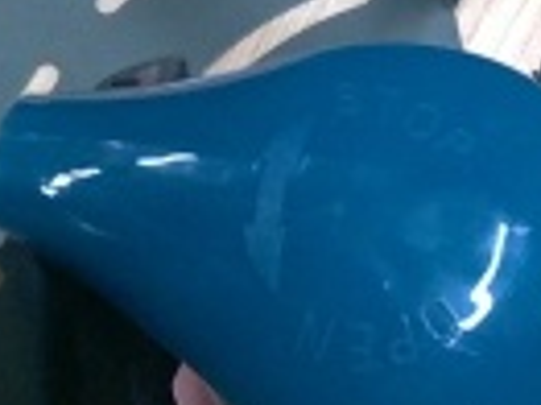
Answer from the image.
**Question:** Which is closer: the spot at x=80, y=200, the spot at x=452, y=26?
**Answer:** the spot at x=80, y=200

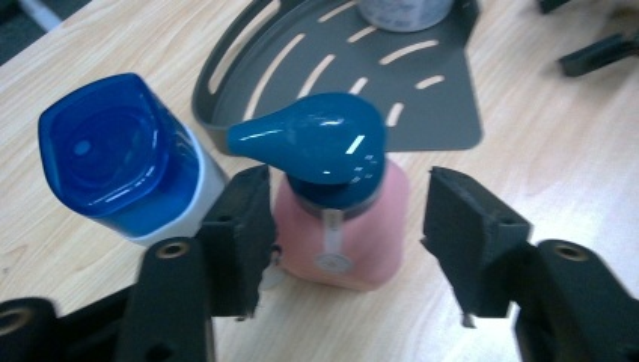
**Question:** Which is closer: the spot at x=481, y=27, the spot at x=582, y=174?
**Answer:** the spot at x=582, y=174

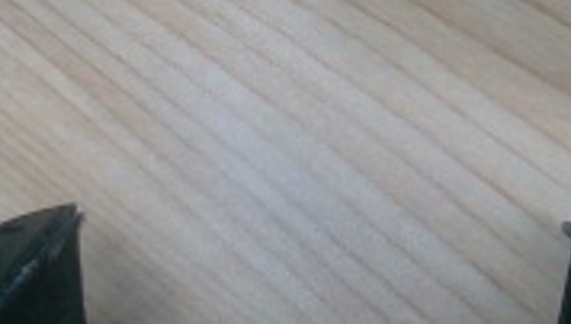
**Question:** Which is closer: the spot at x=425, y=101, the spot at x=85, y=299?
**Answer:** the spot at x=85, y=299

